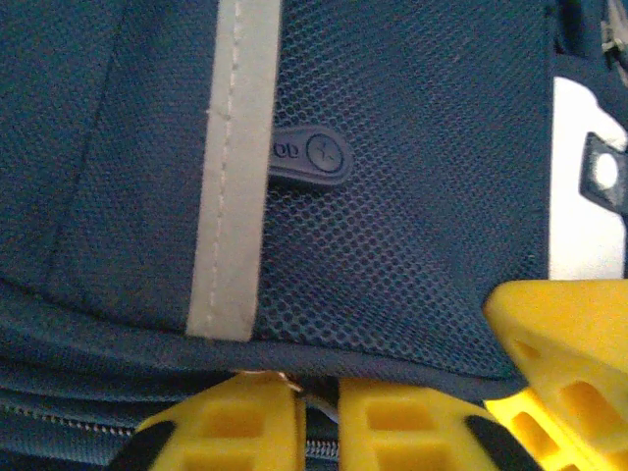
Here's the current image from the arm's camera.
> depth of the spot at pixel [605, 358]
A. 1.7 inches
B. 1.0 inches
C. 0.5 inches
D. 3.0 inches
D
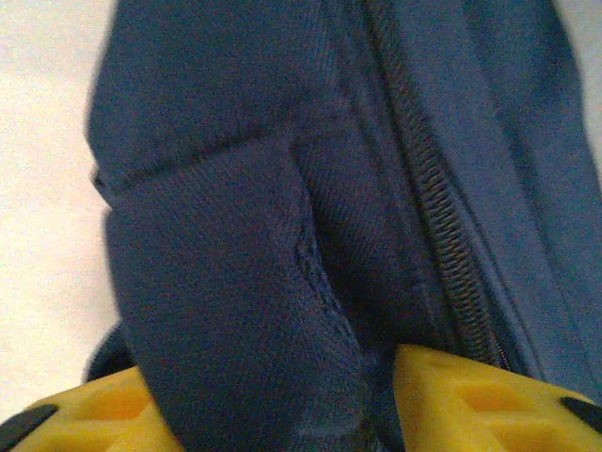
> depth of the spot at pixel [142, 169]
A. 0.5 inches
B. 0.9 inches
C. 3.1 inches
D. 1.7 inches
C
